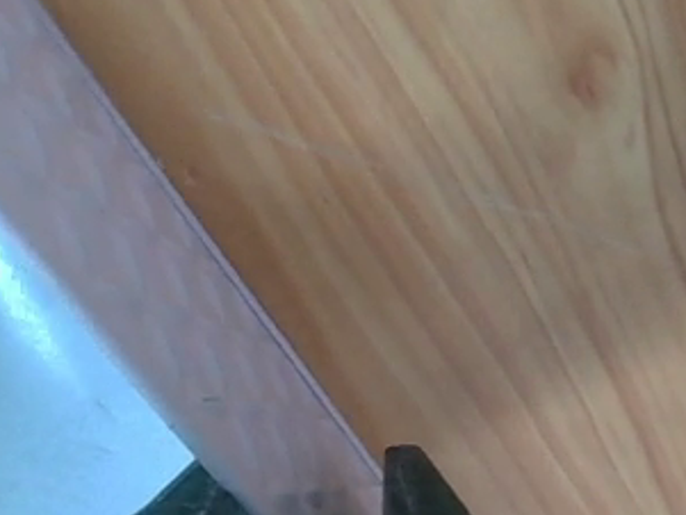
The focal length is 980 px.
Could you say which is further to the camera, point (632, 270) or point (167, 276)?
point (632, 270)

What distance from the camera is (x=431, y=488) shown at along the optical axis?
118 mm

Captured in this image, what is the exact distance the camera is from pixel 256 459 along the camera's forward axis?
12.8 cm

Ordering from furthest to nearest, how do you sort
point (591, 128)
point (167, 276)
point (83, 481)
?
point (83, 481), point (591, 128), point (167, 276)

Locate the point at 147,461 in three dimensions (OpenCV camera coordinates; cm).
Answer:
(-3.4, 3.5, 16.7)

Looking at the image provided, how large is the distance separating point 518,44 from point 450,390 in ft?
0.199

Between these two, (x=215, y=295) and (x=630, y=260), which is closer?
(x=215, y=295)

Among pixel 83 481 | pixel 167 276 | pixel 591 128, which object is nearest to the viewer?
pixel 167 276

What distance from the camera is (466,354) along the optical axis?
0.165 m

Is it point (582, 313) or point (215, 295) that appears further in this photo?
point (582, 313)

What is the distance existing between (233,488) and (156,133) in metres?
0.054

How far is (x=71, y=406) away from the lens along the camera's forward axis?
0.160 metres

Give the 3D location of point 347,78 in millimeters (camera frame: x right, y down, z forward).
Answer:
(1, -25, 141)

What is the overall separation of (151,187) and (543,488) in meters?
0.095

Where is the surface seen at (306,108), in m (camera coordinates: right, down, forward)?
(-0.005, -0.021, 0.143)

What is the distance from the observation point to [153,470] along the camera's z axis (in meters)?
0.167

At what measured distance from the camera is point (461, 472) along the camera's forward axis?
0.584ft

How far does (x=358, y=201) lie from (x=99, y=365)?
5.0 centimetres

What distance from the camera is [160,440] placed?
0.165 m

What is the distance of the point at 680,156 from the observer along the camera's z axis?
15.0 cm

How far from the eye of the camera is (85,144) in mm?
121

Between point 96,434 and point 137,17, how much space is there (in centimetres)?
6.9

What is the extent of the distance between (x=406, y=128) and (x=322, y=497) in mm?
55
